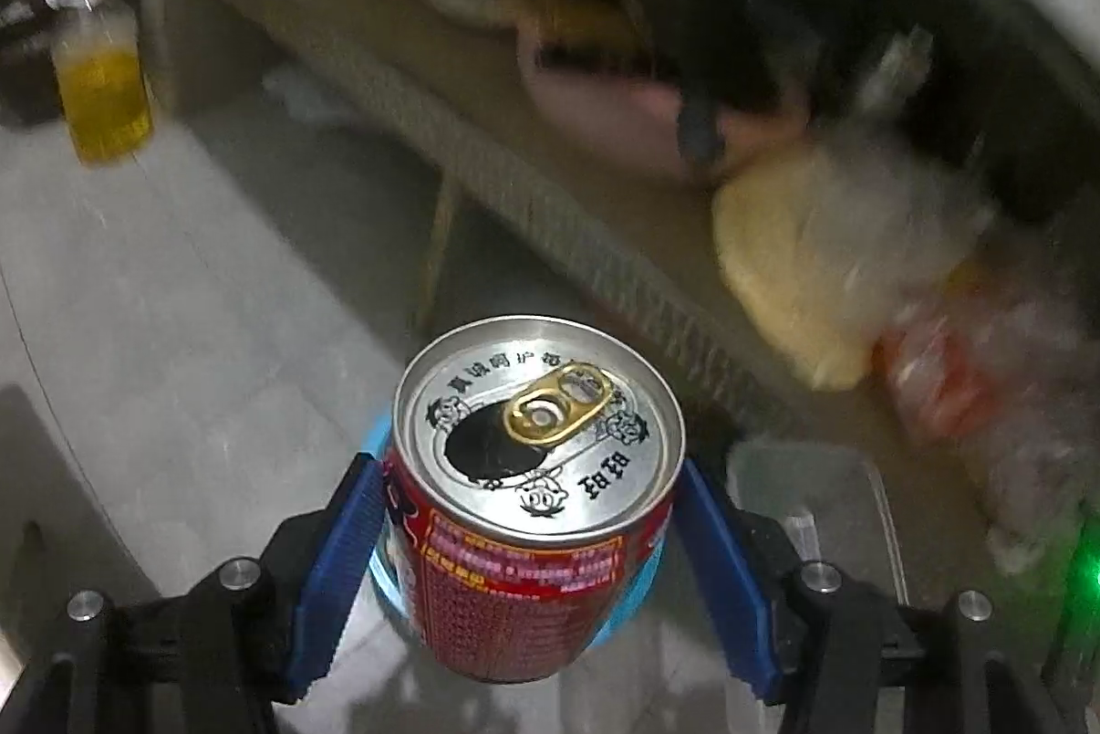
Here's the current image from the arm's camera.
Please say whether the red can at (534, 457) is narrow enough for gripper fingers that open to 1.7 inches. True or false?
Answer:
false
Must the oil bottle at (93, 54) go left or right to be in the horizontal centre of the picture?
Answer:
right
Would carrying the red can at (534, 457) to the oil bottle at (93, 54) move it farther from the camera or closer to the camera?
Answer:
farther
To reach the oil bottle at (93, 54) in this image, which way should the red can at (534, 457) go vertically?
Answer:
up
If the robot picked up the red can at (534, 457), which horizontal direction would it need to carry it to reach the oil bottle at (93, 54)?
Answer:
left
